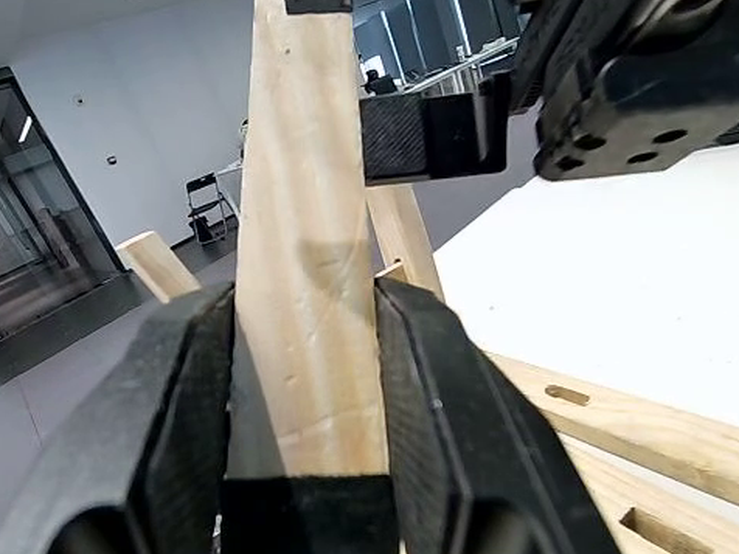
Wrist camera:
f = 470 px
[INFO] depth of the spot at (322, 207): 4.0in
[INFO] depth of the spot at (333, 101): 4.4in
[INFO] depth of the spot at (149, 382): 2.4in
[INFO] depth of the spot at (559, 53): 4.6in
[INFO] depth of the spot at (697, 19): 3.6in
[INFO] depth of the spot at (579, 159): 4.5in
